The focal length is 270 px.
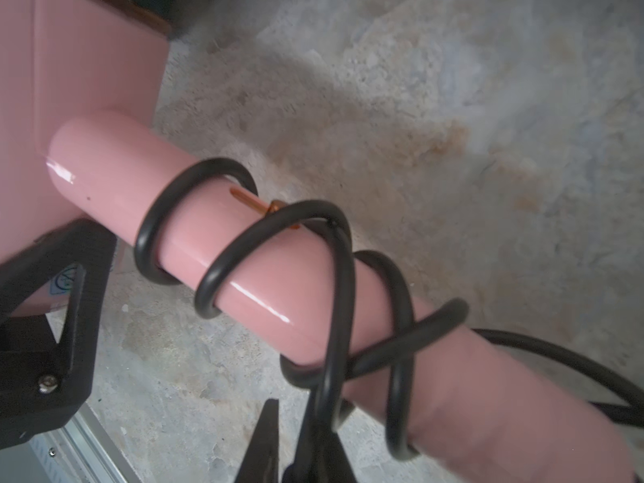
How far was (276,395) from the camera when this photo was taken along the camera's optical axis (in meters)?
0.154

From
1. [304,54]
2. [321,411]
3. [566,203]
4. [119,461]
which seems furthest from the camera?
[119,461]

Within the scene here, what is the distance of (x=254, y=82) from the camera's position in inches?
5.78

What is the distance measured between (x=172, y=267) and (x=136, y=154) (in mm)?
39

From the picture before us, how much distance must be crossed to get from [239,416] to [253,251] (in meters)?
0.145

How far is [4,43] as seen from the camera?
0.221 ft

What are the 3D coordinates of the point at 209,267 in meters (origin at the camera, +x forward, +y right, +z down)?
(0.069, -0.030, 0.007)

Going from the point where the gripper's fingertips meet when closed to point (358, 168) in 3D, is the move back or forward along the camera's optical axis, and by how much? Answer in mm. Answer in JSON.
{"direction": "forward", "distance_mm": 38}

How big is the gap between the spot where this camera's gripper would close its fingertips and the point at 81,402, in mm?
94

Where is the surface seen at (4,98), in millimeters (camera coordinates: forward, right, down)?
(71, -93, -39)

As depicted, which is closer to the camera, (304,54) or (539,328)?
(539,328)

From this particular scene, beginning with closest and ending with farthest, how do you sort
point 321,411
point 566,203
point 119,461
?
1. point 321,411
2. point 566,203
3. point 119,461

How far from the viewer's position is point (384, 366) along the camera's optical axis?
0.069m

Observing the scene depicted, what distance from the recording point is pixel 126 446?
0.724 ft

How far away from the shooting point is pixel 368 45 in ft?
0.412

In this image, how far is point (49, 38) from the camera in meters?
0.074

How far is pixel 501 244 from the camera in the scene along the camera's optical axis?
0.369 feet

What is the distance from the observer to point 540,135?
0.107 m

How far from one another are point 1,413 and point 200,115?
0.155 meters

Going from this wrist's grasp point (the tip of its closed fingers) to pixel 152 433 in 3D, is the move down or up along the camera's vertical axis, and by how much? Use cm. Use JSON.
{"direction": "down", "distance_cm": 9.4}

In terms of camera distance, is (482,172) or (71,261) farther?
(482,172)

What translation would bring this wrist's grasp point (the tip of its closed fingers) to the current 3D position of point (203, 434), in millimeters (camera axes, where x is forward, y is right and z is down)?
(89, -76, 74)

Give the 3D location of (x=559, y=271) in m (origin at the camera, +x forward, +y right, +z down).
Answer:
(0.107, 0.084, 0.010)

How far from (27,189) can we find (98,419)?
0.268m

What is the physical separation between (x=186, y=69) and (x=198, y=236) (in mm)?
142

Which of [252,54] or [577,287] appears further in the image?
[252,54]

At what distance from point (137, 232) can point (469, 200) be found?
0.392ft
